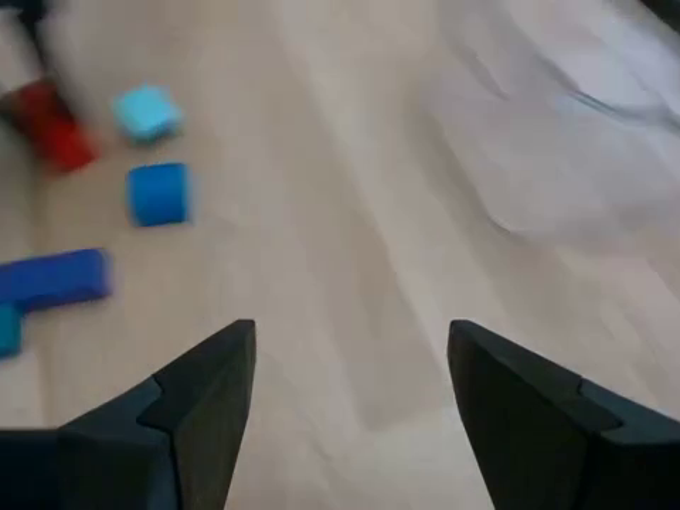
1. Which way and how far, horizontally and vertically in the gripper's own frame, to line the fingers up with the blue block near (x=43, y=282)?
left 0.15 m / down 0.04 m
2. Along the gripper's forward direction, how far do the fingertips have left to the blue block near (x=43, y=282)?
~0.12 m
